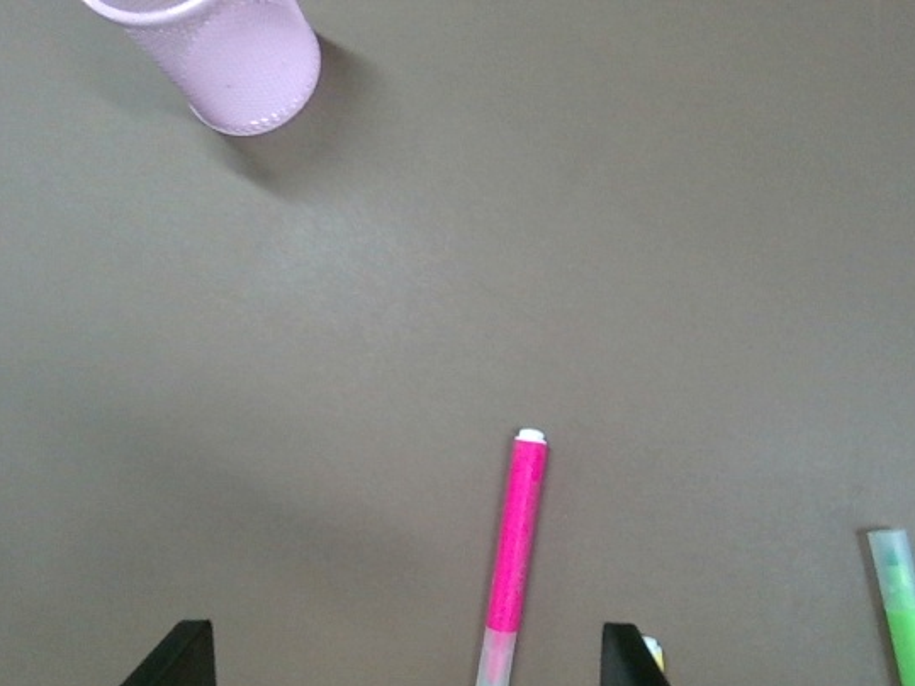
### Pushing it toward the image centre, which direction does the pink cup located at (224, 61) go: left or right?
right

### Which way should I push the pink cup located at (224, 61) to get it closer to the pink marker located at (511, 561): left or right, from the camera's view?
right

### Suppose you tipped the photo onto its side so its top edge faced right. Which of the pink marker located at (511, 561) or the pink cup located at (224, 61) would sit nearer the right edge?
the pink cup

